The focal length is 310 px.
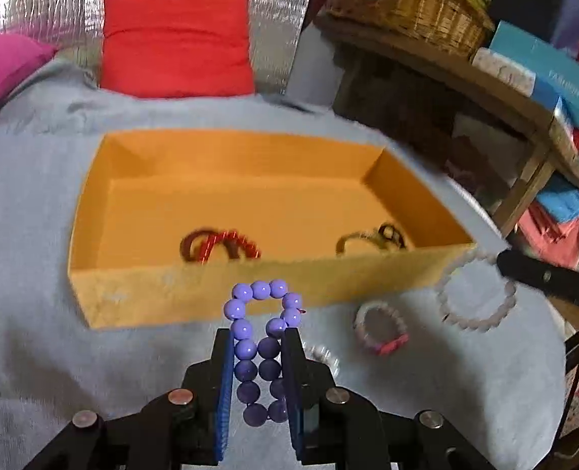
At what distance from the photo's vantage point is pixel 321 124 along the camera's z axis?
2.020 feet

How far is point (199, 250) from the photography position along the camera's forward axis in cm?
24.6

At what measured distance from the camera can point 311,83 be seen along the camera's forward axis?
104.7 centimetres

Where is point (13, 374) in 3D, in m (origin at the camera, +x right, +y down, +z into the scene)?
(-0.188, 0.094, 0.133)

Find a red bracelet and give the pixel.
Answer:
(221,245)

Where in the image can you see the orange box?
(202, 290)

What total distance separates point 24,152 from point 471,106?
105.8cm

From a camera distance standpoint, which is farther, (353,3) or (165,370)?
(353,3)

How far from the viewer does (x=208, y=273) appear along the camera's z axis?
0.18 m

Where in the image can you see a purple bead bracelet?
(261, 314)

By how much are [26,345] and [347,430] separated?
0.740 ft

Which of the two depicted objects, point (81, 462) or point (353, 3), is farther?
point (353, 3)

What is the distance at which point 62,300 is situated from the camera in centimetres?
19.1

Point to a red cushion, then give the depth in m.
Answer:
(176, 45), 0.635 m

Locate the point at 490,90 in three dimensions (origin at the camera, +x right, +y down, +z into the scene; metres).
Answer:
(0.387, -0.277, 0.451)

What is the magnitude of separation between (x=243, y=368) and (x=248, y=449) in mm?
89

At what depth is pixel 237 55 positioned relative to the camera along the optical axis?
28.15 inches

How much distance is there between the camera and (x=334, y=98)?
112.6cm

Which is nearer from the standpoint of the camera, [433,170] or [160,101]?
[160,101]

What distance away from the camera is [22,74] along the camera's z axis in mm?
327

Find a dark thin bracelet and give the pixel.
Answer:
(373, 240)

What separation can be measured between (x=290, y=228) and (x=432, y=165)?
47.5 cm
